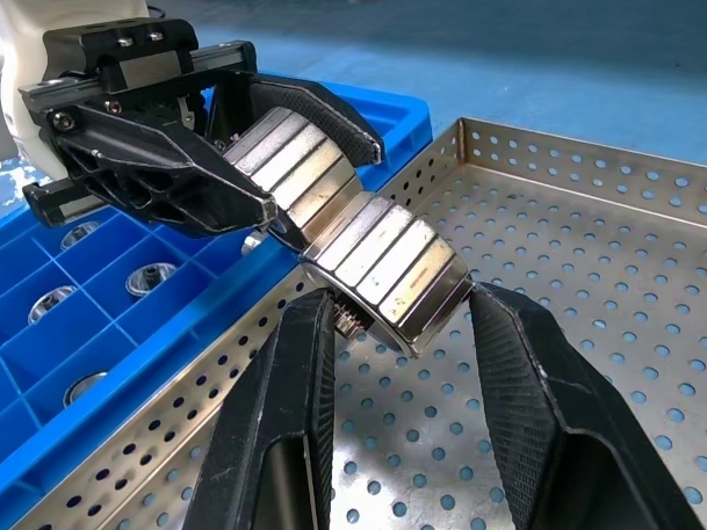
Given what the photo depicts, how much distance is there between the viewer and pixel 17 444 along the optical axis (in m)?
0.231

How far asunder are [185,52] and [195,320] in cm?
11.9

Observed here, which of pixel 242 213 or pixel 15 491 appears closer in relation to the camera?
pixel 242 213

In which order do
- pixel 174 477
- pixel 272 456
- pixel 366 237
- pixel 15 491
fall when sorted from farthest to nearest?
pixel 174 477
pixel 15 491
pixel 366 237
pixel 272 456

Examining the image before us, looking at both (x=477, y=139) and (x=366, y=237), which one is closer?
(x=366, y=237)

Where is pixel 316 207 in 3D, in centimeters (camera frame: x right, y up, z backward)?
(-0.9, 1.3, -10.6)

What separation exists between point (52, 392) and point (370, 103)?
265mm

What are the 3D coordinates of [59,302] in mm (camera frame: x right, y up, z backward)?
(-181, -23, -277)

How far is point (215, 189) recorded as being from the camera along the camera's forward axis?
0.107m

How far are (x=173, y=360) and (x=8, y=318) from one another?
171 millimetres

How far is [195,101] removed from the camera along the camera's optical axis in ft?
0.514

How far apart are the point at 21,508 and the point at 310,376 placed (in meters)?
0.194

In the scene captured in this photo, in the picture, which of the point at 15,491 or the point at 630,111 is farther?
the point at 630,111

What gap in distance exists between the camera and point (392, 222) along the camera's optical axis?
10.1 centimetres

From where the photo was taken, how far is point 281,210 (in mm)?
107

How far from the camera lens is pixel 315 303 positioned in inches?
3.43

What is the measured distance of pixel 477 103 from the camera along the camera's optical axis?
1.300ft

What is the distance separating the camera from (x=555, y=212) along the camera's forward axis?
11.56 inches

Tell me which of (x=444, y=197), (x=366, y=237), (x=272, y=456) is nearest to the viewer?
(x=272, y=456)

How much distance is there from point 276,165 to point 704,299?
233 mm

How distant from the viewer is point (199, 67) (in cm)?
15.1

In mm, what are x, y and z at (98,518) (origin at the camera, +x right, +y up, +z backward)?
(-119, -119, -210)
